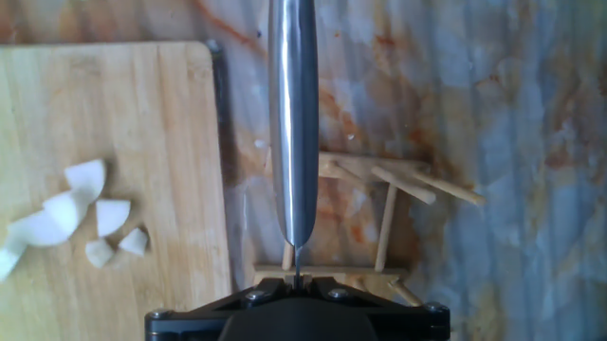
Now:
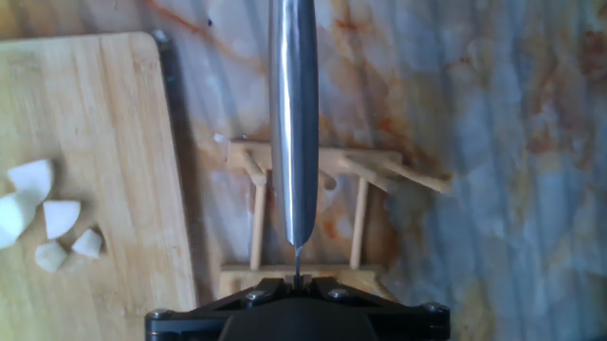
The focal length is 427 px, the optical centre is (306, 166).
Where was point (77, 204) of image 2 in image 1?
[127, 203]
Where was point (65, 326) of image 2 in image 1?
[109, 319]
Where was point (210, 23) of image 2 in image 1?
[259, 34]
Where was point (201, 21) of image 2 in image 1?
[251, 32]
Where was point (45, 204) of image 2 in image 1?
[98, 202]
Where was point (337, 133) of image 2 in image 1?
[369, 142]
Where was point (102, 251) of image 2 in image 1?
[147, 249]
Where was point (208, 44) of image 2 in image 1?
[255, 54]
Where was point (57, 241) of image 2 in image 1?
[105, 238]
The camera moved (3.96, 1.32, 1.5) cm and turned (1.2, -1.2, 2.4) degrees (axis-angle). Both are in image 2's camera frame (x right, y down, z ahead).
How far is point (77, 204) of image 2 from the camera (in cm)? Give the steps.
Same point in image 1: (127, 203)
Lens distortion: small
Without the rotation = (127, 203) rotated by (-1.2, 1.2, -2.4) degrees = (139, 219)
Parallax in x = 139 − 77 = 62 px
Pixels from centre = 139 − 306 = -167 px
Depth = (focal length × move right − pixels from centre × move ahead) ÷ parallax = (427 × 3.96 − (-167) × 1.5) ÷ 62 = (1690.92 − (-250.5)) ÷ 62 = 1941.42 ÷ 62 = 31.3 cm
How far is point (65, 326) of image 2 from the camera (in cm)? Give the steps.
Same point in image 1: (109, 319)
Lens distortion: small
Without the rotation = (109, 319) rotated by (-1.2, 1.2, -2.4) degrees = (125, 336)
Parallax in x = 125 − 65 = 60 px
Pixels from centre = 125 − 306 = -181 px
Depth = (focal length × move right − pixels from centre × move ahead) ÷ parallax = (427 × 3.96 − (-181) × 1.5) ÷ 60 = (1690.92 − (-271.5)) ÷ 60 = 1962.42 ÷ 60 = 32.7 cm
